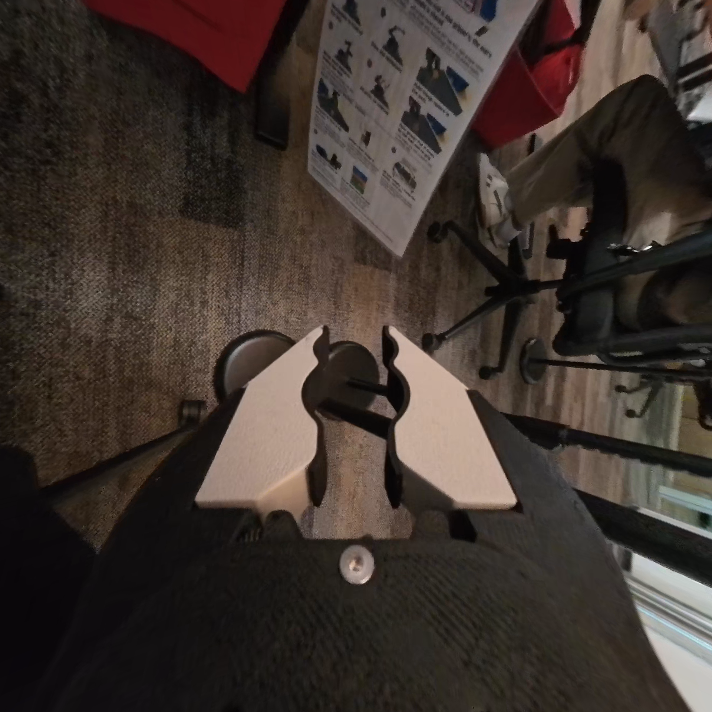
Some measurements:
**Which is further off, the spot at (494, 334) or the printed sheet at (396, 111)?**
the spot at (494, 334)

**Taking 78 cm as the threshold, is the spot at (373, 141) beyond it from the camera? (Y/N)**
N

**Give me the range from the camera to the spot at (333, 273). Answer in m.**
0.873 m

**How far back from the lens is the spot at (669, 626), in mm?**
2086 mm

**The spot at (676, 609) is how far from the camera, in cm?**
219.4 cm

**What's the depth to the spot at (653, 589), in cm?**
238.4 cm

